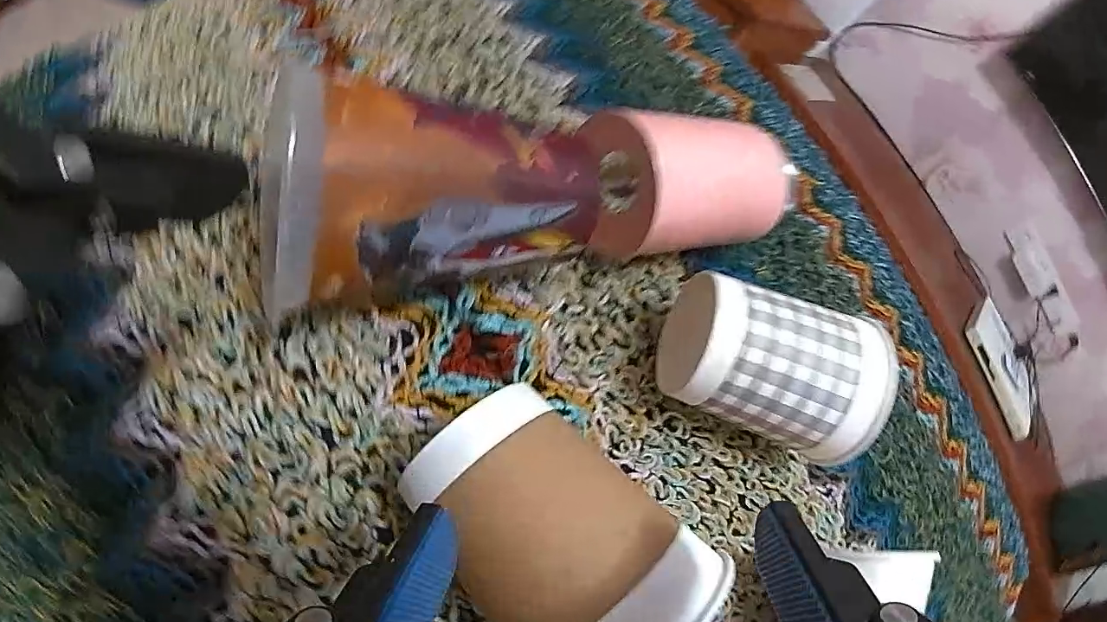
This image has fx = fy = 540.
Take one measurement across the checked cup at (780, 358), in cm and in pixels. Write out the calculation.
Physical size ≈ 5.8 cm
Opposite edges: (753, 433), (802, 300)
Size in pixels = sqrt((802 - 753)^2 + (433 - 300)^2) = 142 px
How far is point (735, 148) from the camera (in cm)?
22.6
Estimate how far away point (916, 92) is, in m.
1.18
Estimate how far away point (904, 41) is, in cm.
112.8
